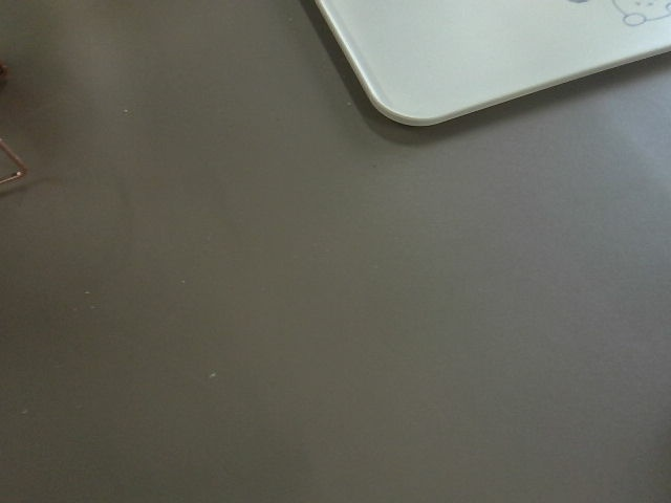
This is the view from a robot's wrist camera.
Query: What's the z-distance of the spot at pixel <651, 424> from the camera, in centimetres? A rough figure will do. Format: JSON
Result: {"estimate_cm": 26}
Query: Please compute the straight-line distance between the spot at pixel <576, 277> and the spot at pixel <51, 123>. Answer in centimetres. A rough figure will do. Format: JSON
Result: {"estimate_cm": 36}
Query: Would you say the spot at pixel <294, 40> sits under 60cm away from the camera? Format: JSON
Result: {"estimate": true}
